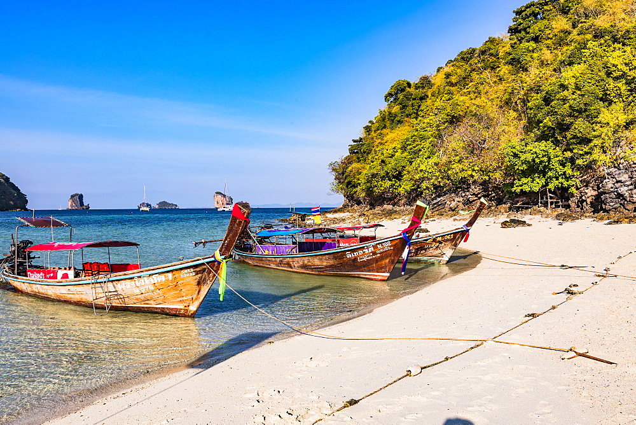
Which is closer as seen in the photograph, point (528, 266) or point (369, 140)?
point (528, 266)

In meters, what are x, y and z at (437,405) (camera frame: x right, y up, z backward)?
(1.48, -2.38, -4.45)

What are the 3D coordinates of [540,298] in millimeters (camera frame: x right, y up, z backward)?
(5723, -2219, -9289)

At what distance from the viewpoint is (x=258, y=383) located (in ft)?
19.5

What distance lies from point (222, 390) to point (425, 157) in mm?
39893

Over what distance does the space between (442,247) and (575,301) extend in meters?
11.2

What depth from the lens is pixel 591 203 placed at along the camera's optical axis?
87.0 feet

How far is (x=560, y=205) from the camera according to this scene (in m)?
29.4

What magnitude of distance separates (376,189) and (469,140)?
1513 centimetres

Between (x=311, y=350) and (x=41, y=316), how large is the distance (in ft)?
34.4

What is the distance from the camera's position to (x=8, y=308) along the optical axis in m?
13.4

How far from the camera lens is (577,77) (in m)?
28.6

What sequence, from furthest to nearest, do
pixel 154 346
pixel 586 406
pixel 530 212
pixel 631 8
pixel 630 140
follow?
pixel 631 8 > pixel 530 212 > pixel 630 140 > pixel 154 346 > pixel 586 406

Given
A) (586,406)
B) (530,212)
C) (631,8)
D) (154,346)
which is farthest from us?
(631,8)

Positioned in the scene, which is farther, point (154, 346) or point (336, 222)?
point (336, 222)

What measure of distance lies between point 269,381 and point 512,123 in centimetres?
3812

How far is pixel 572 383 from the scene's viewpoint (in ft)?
15.3

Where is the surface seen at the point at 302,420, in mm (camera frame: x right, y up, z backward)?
(-196, -2616, -4531)

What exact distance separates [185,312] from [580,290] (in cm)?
1144

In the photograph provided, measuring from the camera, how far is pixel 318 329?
9742mm

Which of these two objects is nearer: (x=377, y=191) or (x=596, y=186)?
(x=596, y=186)

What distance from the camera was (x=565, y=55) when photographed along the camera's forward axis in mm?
33188

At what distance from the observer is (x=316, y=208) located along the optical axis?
27484mm
